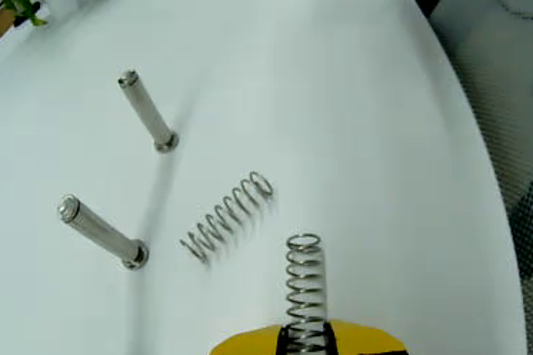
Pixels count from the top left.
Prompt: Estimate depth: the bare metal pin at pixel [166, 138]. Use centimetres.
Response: 18.0 cm, roughly.

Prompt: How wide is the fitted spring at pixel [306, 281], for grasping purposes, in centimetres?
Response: Somewhere near 1.7 cm.

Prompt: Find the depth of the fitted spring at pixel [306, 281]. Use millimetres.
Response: I'd say 135 mm.

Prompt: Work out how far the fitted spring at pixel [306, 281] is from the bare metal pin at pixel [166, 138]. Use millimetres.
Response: Around 124 mm.

